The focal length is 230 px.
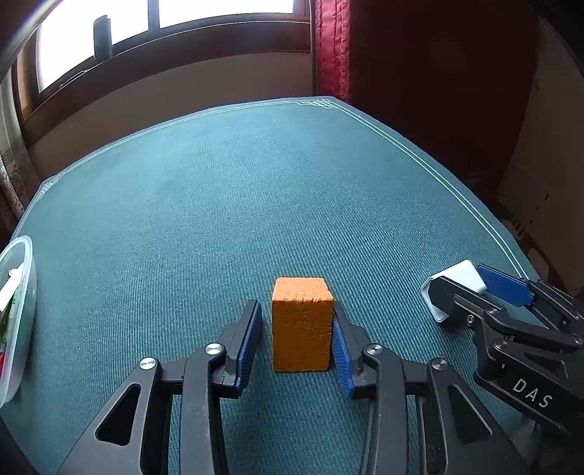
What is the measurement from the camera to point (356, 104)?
17.26 inches

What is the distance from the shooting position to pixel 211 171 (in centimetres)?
22.2

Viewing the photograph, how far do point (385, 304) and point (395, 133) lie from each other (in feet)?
1.047

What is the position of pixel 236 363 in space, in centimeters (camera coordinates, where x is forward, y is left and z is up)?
(7.1, 2.0, -4.2)

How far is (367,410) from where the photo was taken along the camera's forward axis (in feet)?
0.298

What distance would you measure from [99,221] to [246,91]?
0.579 m

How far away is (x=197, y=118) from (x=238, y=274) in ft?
1.178

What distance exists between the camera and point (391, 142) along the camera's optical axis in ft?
0.952

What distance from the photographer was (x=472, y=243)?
0.166 meters

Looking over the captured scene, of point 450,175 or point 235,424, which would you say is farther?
point 450,175

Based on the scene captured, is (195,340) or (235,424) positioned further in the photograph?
(195,340)

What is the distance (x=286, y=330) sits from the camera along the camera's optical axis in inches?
4.05

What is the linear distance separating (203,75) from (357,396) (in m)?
0.731

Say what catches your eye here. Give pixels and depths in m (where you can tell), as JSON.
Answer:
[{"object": "red curtain", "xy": [331, 47]}, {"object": "orange block", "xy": [302, 324], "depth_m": 0.102}, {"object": "teal ribbed tablecloth", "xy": [226, 204], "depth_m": 0.188}]

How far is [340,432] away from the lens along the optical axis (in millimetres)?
84

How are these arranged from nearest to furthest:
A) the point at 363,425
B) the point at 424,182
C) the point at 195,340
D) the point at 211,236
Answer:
the point at 363,425 → the point at 195,340 → the point at 211,236 → the point at 424,182

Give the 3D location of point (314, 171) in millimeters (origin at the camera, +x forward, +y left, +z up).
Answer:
(224, -24, 79)

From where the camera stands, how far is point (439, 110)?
1.485 ft
